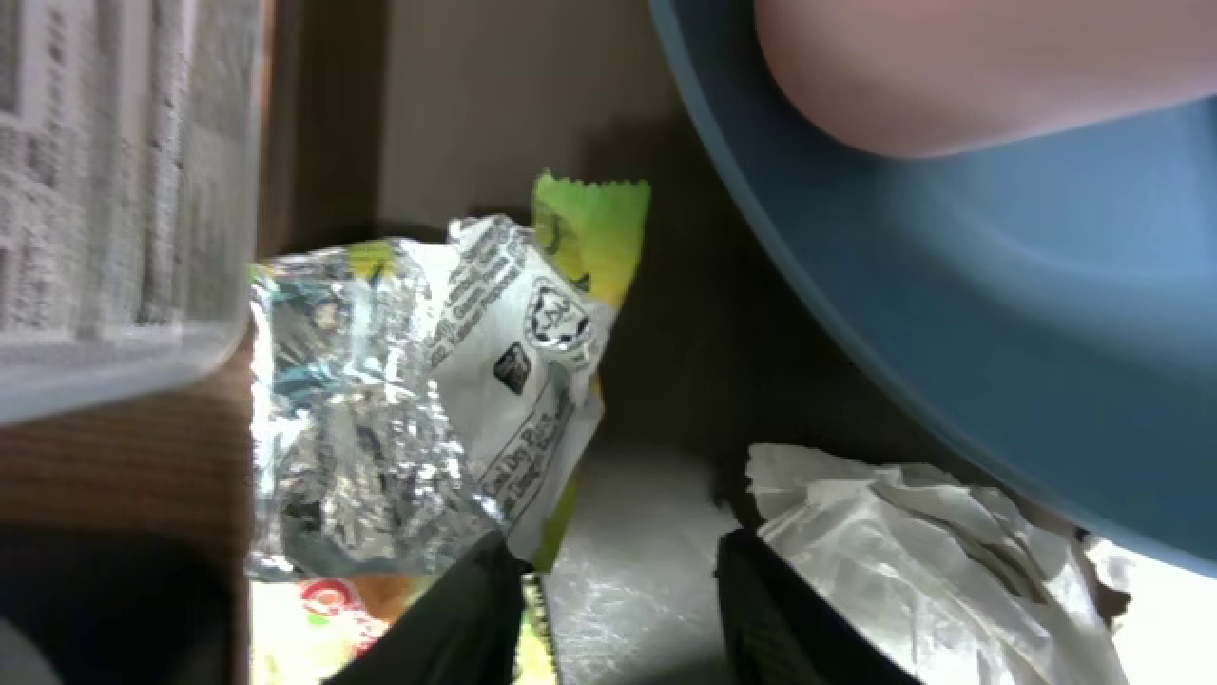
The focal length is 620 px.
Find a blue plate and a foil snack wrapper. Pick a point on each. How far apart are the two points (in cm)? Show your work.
Blue plate: pixel (999, 269), depth ≈ 11.8 cm
Foil snack wrapper: pixel (373, 505), depth ≈ 10.4 cm
Offset across the image ≈ 12.2 cm
Depth offset = 11.8 − 10.4 = 1.4 cm
Straight-line distance = √(offset across the image² + depth offset²) = √(12.2² + 1.4²) = 12.3 cm
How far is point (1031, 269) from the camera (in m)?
0.118
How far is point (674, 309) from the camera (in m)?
0.123
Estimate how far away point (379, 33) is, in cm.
12.0
